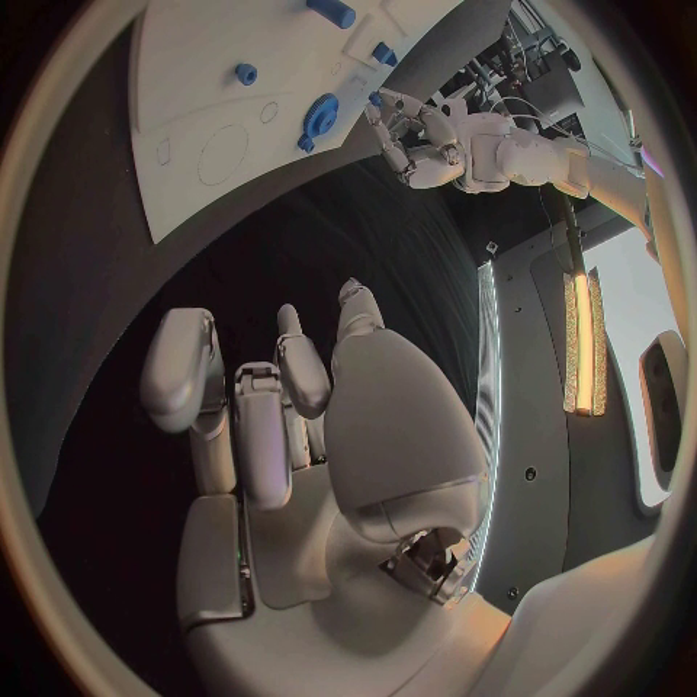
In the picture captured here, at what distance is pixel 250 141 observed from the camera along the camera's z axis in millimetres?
158

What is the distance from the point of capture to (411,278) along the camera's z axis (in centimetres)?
107.6

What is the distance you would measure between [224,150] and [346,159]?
0.43 metres

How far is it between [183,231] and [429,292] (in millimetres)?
1281

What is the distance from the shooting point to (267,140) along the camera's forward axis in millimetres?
177

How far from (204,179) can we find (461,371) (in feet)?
5.07

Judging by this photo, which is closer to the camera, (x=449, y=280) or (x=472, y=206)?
(x=449, y=280)

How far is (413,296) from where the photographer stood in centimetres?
103.6

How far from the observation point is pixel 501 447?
1085 mm

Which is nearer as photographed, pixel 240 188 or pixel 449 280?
pixel 240 188

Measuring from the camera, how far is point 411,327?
3.137 feet

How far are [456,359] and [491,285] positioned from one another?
1760 mm

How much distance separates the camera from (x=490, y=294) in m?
2.15

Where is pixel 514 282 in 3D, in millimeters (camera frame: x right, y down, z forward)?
(2208, -680, 1889)

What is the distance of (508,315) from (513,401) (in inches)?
37.18

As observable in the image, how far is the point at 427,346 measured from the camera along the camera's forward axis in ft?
3.37

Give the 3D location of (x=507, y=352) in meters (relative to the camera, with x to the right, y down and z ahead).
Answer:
(1.594, 0.029, 1.504)

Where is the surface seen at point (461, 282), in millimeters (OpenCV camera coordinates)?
(1233, -553, 1788)

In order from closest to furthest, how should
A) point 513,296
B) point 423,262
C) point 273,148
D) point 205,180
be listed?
point 205,180, point 273,148, point 423,262, point 513,296

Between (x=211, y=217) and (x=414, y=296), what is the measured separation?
1.02 metres

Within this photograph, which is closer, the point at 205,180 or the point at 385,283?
the point at 205,180

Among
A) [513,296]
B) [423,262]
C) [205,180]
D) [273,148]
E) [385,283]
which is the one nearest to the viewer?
[205,180]

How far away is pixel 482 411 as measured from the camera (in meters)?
1.33
